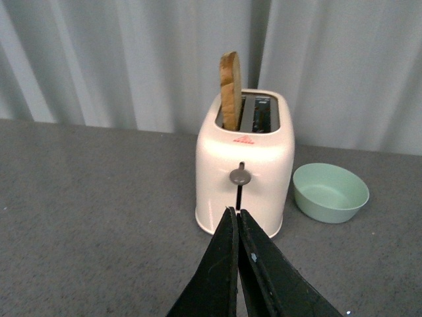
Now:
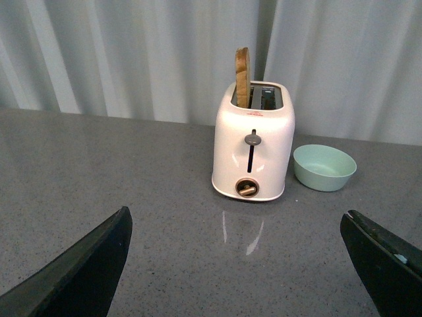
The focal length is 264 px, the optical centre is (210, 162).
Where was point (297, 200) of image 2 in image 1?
[297, 236]
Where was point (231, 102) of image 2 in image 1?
[216, 122]
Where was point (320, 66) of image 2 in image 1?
[324, 68]
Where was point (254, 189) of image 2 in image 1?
hidden
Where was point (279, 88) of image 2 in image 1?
[276, 98]
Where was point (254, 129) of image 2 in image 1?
[242, 162]
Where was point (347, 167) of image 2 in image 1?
[358, 193]
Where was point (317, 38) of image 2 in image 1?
[321, 36]
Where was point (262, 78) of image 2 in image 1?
[256, 83]
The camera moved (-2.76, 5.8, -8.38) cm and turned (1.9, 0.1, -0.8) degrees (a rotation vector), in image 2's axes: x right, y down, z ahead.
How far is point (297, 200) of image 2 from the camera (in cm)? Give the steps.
Same point in image 1: (297, 236)
Lens distortion: small
Without the rotation = (297, 236) rotated by (-1.9, -0.1, 0.8) degrees = (296, 247)
Shift in y = 247 - 200 = 47 px
Pixels from centre = 247 - 162 = 85 px
Depth = (focal length * move down - pixels from centre * move ahead) / shift = (264 * 5.8 - 85 * (-8.38)) / 47 = (1531.2 - (-712.3)) / 47 = 2243.5 / 47 = 47.7 cm
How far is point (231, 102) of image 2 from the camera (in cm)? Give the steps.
Same point in image 1: (216, 122)
Lens distortion: small
Without the rotation = (216, 122) rotated by (-1.9, -0.1, 0.8) degrees = (216, 131)
Shift in y = 131 - 102 = 29 px
Pixels from centre = 131 - 162 = -31 px
Depth = (focal length * move down - pixels from centre * move ahead) / shift = (264 * 5.8 - (-31) * (-8.38)) / 29 = (1531.2 - 259.78) / 29 = 1271.42 / 29 = 43.8 cm
